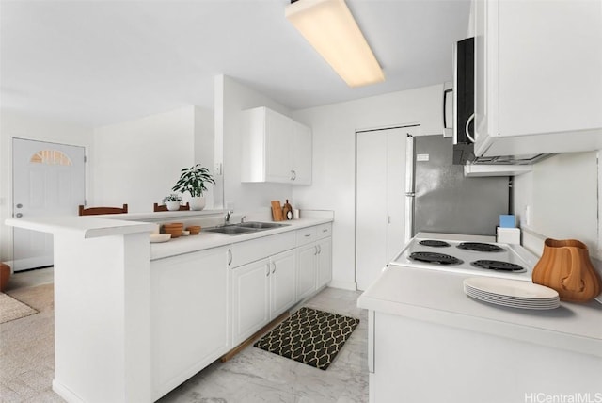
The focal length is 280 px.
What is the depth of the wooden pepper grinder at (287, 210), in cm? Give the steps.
Endpoints: (286, 199), (287, 220)
Actual span ≈ 26.8 cm
Apparent span = √((287 − 286)² + (220 − 199)²) = 21 px
Distance from the camera = focal length × actual span ÷ apparent span = 280 × 26.8 ÷ 21 = 357.3 cm
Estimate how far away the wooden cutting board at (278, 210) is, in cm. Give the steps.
Endpoints: (276, 200), (278, 221)
Actual span ≈ 26.6 cm
Apparent span = √((278 − 276)² + (221 − 200)²) = 21 px
Distance from the camera = focal length × actual span ÷ apparent span = 280 × 26.6 ÷ 21 = 354.7 cm
